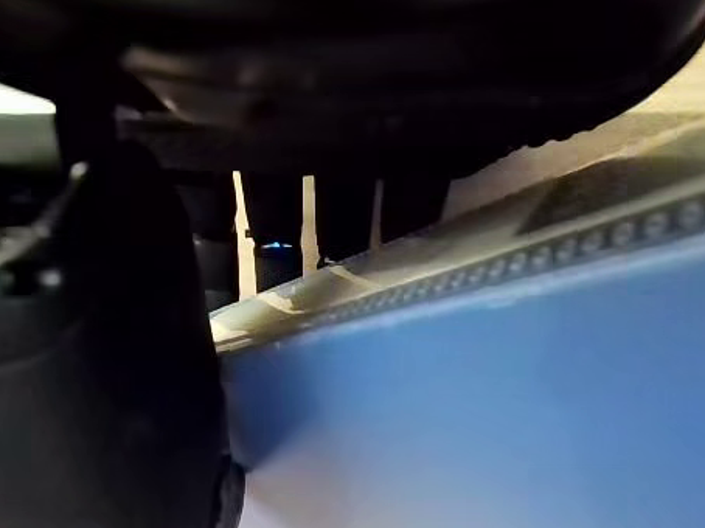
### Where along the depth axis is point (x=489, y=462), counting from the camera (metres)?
I'd estimate 0.050 m.

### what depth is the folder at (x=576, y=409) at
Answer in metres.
It's roughly 0.041 m from the lens.

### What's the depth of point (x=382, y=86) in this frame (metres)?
About 0.053 m from the camera.

